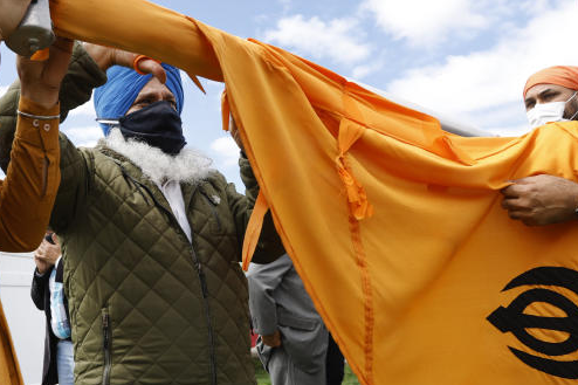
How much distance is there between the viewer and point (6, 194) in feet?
5.95

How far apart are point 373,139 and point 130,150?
46.3 inches

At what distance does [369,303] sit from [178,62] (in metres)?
0.96

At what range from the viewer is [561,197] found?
217cm

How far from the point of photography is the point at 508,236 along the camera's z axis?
230 centimetres

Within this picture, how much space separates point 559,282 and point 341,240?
0.75 metres

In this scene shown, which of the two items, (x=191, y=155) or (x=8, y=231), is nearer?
(x=8, y=231)

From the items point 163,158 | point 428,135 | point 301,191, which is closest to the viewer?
point 301,191

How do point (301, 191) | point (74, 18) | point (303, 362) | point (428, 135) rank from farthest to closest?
point (303, 362), point (428, 135), point (301, 191), point (74, 18)

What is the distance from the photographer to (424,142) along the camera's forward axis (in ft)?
7.75

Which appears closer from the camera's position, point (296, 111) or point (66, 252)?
point (296, 111)

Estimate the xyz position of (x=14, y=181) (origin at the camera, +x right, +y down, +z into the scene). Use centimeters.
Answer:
(-79, -3, 180)

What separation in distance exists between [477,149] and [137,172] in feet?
4.53

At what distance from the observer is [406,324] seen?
2162 mm

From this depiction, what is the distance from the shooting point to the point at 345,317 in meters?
2.06

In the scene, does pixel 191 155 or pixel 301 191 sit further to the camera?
pixel 191 155

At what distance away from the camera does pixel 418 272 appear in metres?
2.19

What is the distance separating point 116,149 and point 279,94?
1072 millimetres

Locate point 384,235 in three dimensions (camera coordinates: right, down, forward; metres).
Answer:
(0.31, 0.14, 2.17)

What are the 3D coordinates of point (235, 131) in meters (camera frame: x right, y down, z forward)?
(-0.20, -0.23, 2.44)

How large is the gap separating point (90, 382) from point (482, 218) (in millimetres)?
1652

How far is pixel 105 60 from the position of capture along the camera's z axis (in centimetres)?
215

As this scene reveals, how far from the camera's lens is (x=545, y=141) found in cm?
240
